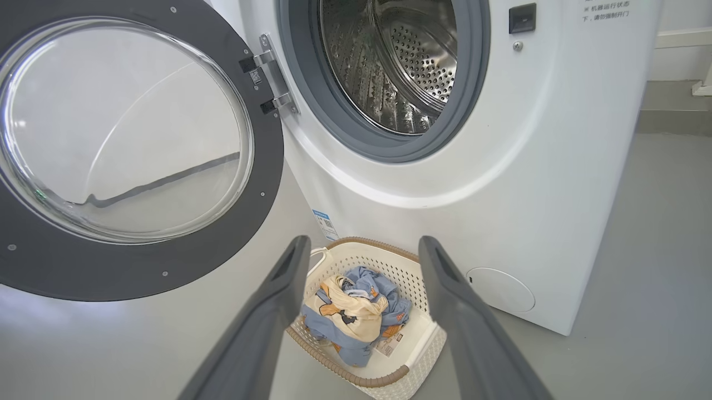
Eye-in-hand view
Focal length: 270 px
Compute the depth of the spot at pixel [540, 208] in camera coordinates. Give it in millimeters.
I'd say 293 millimeters.
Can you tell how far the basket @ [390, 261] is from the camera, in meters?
That's 0.504 meters.
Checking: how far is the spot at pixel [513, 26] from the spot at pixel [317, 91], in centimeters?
It comes to 30.6 centimeters.
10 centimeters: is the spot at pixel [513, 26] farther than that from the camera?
yep
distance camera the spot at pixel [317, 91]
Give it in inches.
About 18.0 inches.
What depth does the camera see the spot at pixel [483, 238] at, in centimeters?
37.3 centimeters, roughly.
